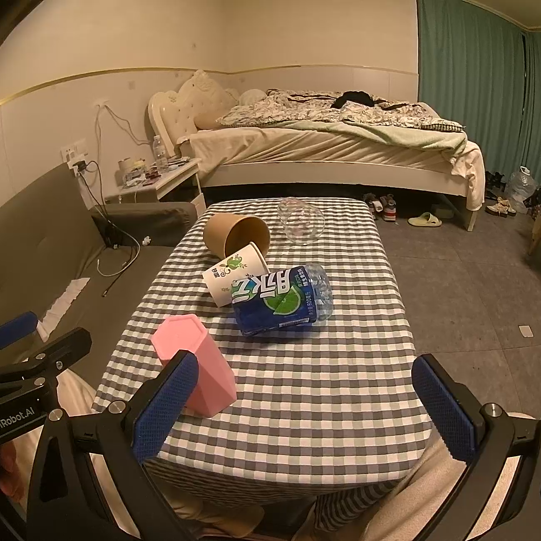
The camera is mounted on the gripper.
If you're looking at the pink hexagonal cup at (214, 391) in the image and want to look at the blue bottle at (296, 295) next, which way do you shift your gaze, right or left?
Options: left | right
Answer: right
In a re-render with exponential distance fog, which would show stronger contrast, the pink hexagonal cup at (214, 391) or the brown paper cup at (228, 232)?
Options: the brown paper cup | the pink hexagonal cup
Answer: the pink hexagonal cup
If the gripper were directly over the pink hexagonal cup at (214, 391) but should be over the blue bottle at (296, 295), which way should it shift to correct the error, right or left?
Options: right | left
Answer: right
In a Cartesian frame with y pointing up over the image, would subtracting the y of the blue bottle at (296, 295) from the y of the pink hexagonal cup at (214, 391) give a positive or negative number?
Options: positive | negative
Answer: negative
